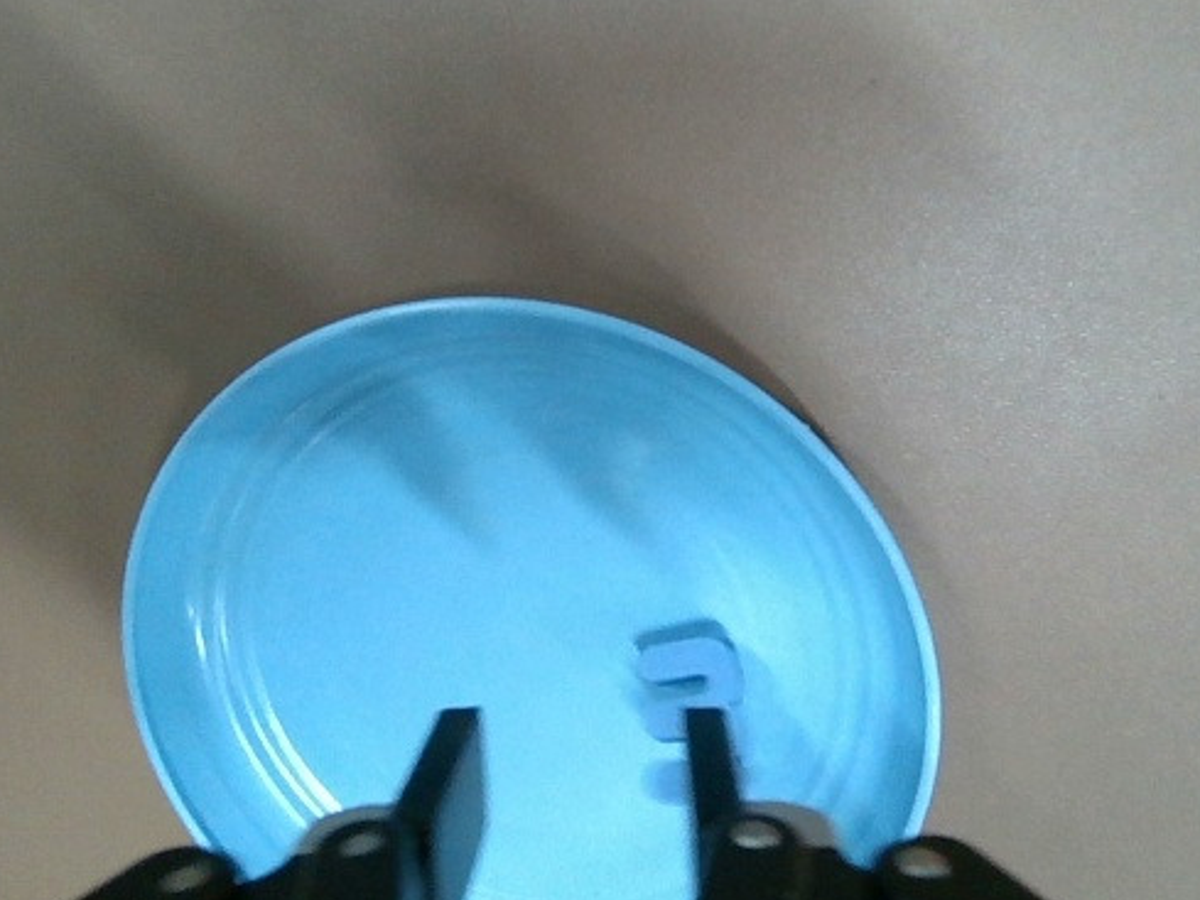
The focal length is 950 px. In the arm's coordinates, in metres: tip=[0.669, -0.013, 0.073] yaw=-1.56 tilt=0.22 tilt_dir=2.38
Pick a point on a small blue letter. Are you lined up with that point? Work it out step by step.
Small blue letter: at (685, 670)
Going straight down, the gripper lands at: (641, 575)
Error right in the image: about 0.012 m
Error up in the image: about -0.024 m
Image right, in the arm's axes = (cos(yaw), sin(yaw)) = (cos(-1.56), sin(-1.56)) = (0.011, -1.000)
Image up, in the arm's axes = (-sin(yaw), cos(yaw)) = (1.000, 0.011)
Move = error right * image right + error up * image up = 0.012 * (0.011, -1.000) + (-0.024) * (1.000, 0.011) = (-0.024, -0.012) m
New position = tip + move = (0.669, -0.013) + (-0.024, -0.012) = (0.645, -0.025) m
Length of the move = sqrt((-0.024)^2 + (-0.012)^2) = 0.027 m
Lined up (within 0.02 m)? 0.027 >= 0.02, so no
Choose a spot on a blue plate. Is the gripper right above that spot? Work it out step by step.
Blue plate: at (249, 481)
Going straight down, the gripper lands at: (641, 575)
Error right in the image: about -0.096 m
Error up in the image: about 0.022 m
Image right, in the arm's axes = (cos(yaw), sin(yaw)) = (cos(-1.56), sin(-1.56)) = (0.011, -1.000)
Image up, in the arm's axes = (-sin(yaw), cos(yaw)) = (1.000, 0.011)
Move = error right * image right + error up * image up = -0.096 * (0.011, -1.000) + 0.022 * (1.000, 0.011) = (0.021, 0.096) m
New position = tip + move = (0.669, -0.013) + (0.021, 0.096) = (0.690, 0.083) m
Length of the move = sqrt(0.021^2 + 0.096^2) = 0.098 m
Lined up (within 0.02 m)? 0.098 >= 0.02, so no
